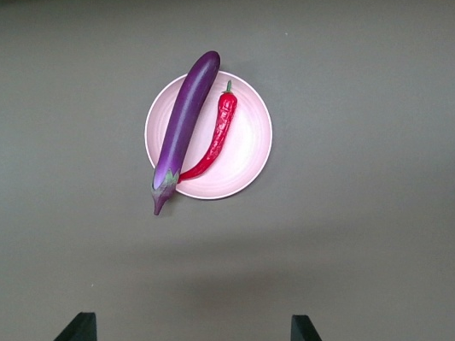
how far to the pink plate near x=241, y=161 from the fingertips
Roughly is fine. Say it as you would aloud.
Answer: thirty-eight centimetres
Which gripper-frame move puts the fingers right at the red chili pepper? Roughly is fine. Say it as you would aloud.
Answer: right by three centimetres, then up by seventeen centimetres, then forward by thirty-five centimetres
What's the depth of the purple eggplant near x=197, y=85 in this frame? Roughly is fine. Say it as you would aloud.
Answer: forty-seven centimetres
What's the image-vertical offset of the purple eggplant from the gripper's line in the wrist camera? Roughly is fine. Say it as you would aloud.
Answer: up by nineteen centimetres
